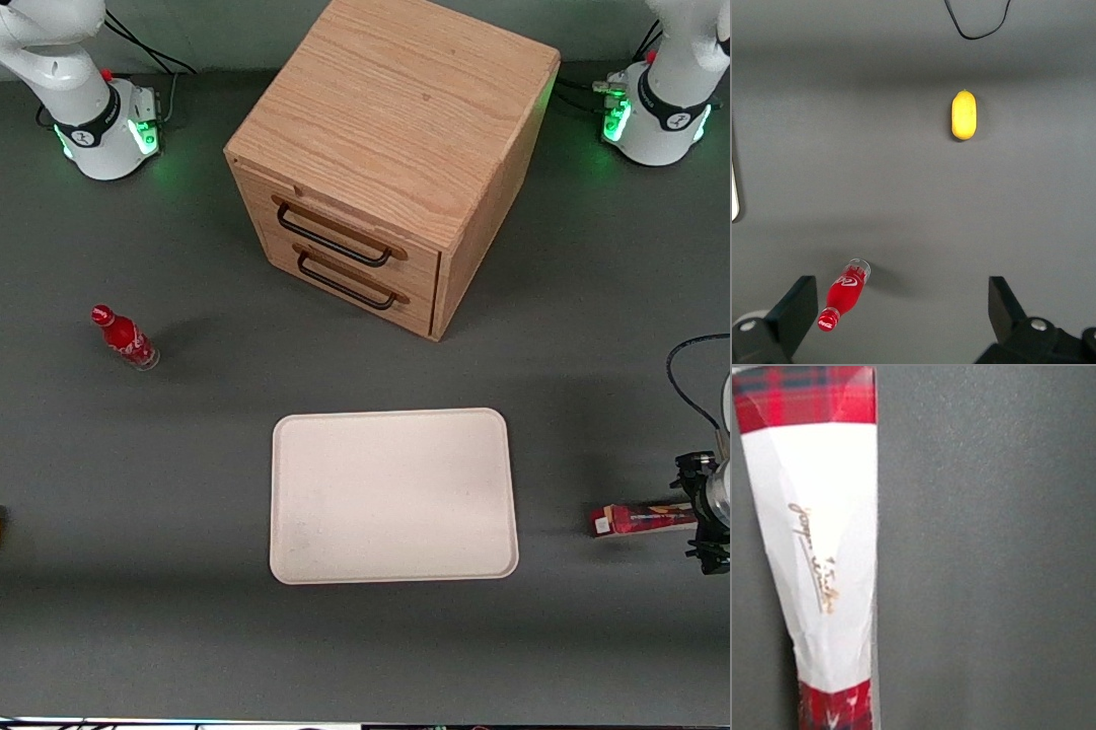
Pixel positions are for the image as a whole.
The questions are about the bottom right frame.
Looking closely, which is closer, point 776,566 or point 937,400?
point 776,566

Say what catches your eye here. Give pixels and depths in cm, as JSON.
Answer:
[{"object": "box", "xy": [824, 670], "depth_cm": 14.3}]

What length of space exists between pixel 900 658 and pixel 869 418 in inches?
5.45

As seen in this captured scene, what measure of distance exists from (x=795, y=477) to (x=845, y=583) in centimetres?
3.2

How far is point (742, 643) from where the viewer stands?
0.819 feet

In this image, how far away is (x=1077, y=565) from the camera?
261 millimetres

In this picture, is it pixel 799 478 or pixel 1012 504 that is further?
pixel 1012 504

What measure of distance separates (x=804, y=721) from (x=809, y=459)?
7.5 centimetres

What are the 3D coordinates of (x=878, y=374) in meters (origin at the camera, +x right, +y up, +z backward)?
(-0.016, 0.079, -0.249)

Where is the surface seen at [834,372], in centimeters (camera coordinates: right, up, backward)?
(-2.2, 4.8, -14.8)

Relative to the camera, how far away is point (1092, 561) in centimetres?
26.1

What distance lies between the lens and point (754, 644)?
0.821ft

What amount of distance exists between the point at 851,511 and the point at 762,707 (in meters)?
0.149

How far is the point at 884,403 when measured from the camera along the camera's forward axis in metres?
0.250

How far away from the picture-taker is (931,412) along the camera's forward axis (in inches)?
9.91

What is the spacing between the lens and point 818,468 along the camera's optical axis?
144 millimetres

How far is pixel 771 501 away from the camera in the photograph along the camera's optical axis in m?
0.145
